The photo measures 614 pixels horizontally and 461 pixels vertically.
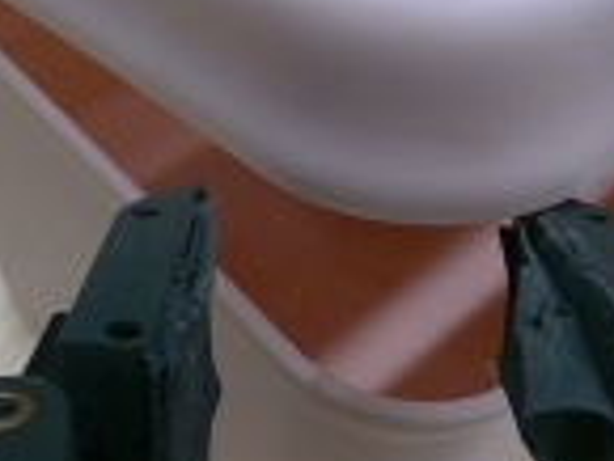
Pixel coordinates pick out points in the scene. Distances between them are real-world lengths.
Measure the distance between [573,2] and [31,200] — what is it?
5.76 inches

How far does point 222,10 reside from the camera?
3.67 inches

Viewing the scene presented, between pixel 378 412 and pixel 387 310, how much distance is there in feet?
0.55

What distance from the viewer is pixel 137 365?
7.4 cm

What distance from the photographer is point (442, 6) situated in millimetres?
83

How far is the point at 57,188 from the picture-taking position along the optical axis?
0.610 feet

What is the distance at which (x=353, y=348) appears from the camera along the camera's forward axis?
273 mm

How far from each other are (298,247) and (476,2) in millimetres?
205

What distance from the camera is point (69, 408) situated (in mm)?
72

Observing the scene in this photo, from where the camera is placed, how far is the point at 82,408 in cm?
7.5

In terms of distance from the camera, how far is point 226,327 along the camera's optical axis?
14.2 centimetres

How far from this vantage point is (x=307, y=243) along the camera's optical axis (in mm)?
287

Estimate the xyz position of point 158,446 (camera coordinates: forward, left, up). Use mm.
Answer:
(76, 12, -18)

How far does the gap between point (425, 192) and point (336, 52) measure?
0.62 inches

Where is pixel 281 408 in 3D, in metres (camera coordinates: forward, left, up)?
(0.139, 0.004, -0.027)

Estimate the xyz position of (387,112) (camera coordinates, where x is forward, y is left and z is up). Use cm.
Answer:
(8.5, -0.7, 1.1)
